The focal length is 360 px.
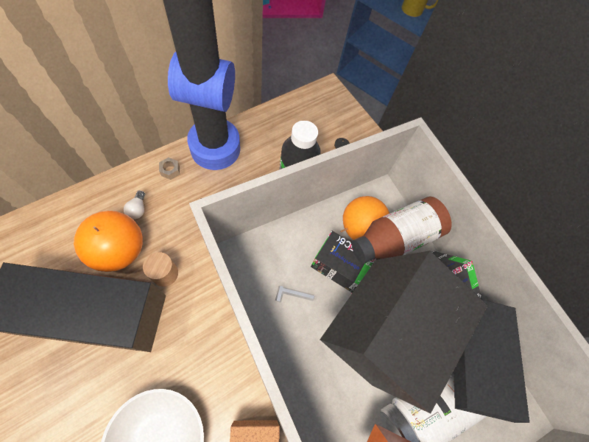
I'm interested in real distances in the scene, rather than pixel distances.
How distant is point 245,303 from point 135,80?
540 mm

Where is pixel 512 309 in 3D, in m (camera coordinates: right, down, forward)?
(0.232, 0.094, 0.378)

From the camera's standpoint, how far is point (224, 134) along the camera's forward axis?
0.485 m

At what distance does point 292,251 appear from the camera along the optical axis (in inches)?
18.99

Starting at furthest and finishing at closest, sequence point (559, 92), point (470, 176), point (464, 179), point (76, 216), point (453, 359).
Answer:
point (470, 176) → point (559, 92) → point (76, 216) → point (464, 179) → point (453, 359)

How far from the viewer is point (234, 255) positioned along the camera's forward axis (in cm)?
47.2

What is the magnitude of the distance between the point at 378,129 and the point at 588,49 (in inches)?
11.62

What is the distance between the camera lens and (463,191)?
16.30 inches

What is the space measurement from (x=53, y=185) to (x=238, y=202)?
66.1 centimetres

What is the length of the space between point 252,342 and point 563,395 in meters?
0.352

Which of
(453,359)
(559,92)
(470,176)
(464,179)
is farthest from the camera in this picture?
(470,176)

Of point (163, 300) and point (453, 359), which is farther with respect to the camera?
point (163, 300)

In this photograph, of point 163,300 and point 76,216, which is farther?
point 76,216

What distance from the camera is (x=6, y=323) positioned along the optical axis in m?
0.353

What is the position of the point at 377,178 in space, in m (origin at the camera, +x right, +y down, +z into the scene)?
(0.126, -0.064, 0.542)

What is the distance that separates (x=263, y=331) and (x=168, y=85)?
0.305m

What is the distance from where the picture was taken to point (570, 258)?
0.661 metres

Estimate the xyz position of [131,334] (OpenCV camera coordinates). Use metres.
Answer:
(-0.165, 0.115, 0.360)

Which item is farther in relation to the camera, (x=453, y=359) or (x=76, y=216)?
(x=76, y=216)

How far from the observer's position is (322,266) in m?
0.449

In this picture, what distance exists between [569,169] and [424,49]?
349 mm

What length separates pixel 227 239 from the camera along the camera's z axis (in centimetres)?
48.0

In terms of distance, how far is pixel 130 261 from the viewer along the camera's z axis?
42.9 centimetres
